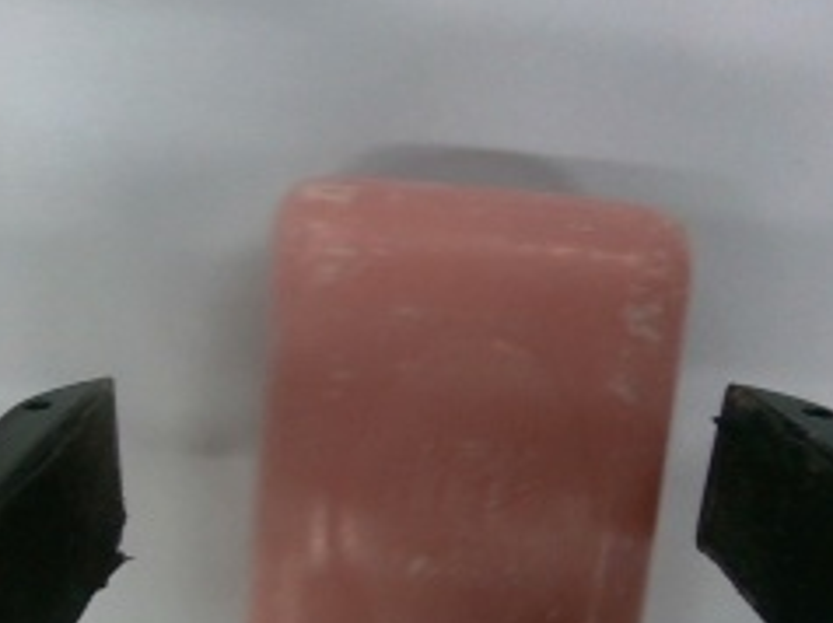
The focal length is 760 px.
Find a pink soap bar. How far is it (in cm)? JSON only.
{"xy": [463, 481], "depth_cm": 9.1}
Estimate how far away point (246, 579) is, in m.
0.12
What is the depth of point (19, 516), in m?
0.07
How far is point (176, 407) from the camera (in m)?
0.12
